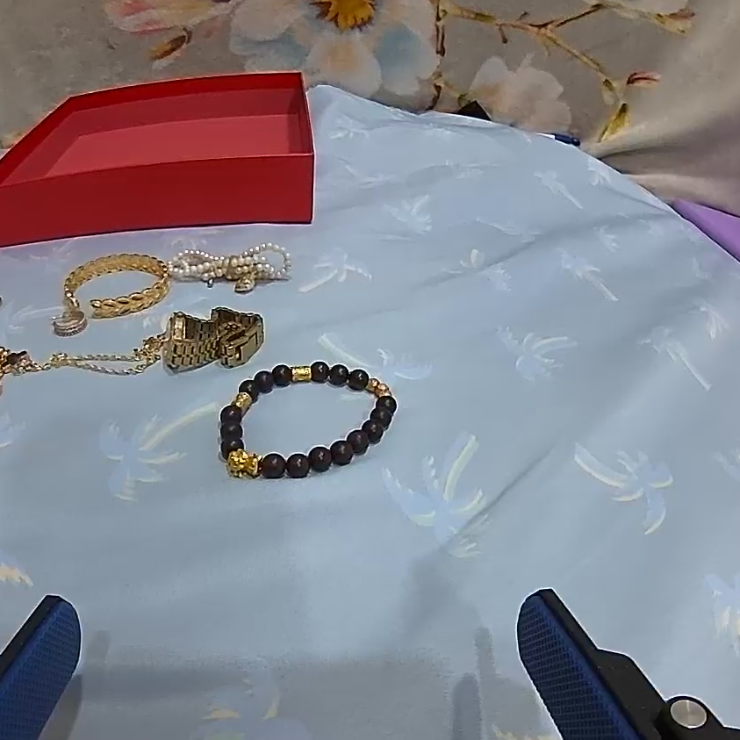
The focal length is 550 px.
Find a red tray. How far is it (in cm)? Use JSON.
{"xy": [167, 135], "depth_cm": 44.8}
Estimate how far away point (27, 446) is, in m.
0.189
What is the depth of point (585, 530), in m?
0.165
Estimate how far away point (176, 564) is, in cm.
15.6
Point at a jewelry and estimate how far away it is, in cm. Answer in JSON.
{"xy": [245, 464], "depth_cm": 18.0}
